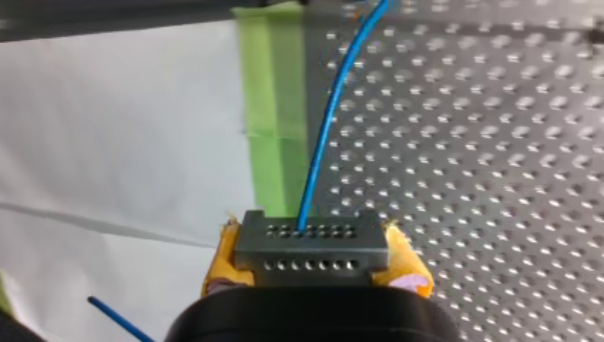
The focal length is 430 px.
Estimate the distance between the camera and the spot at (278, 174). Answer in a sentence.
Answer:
The estimated depth of the spot at (278, 174) from the camera is 14.2 inches.
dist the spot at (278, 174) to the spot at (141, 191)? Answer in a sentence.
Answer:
The 3D distance between the spot at (278, 174) and the spot at (141, 191) comes to 5.8 inches.
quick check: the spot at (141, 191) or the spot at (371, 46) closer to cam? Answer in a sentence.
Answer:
Between the spot at (141, 191) and the spot at (371, 46), the one closer to the camera is the spot at (371, 46).
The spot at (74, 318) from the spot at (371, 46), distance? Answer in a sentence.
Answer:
The 3D distance between the spot at (74, 318) and the spot at (371, 46) comes to 19.2 inches.
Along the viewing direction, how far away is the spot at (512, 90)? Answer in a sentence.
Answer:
From the viewpoint of this photo, the spot at (512, 90) is 11.2 inches away.
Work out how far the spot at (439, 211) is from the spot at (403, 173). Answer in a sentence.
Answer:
A straight line from the spot at (439, 211) to the spot at (403, 173) would be 1.6 inches long.
